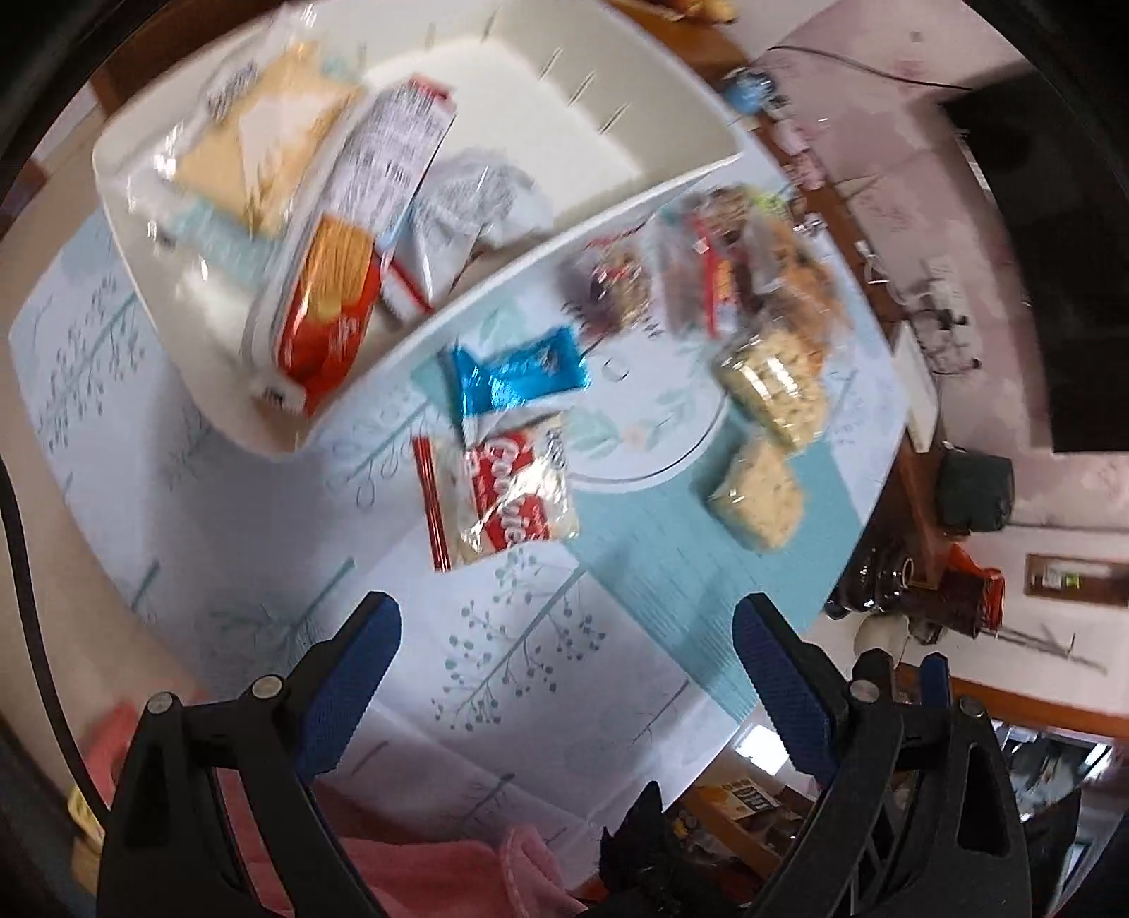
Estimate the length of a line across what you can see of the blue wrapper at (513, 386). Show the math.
Physical size ≈ 7.5 cm
Edges: (460, 395), (587, 374)
Size in pixels = √((587 − 460)² + (395 − 374)²) = 129 px
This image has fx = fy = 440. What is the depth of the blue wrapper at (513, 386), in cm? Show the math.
Depth = focal length × physical size / size in pixels = 440 × 7.5 / 129 = 25.6 cm
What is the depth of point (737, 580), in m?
0.324
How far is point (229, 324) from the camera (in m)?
0.181
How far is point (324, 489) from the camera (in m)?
0.220
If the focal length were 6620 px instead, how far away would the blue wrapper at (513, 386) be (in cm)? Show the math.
Depth = focal length × physical size / size in pixels = 6620 × 7.5 / 129 = 384.9 cm
